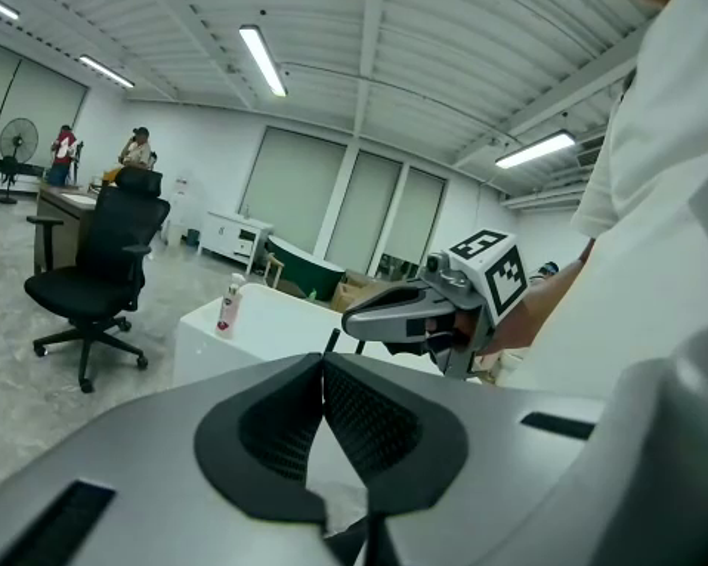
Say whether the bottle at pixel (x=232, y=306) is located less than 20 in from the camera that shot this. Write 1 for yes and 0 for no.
0
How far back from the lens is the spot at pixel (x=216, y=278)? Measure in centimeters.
251.3 cm
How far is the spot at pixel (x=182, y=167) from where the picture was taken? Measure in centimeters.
301.4 cm
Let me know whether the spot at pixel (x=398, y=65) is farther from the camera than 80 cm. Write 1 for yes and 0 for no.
1
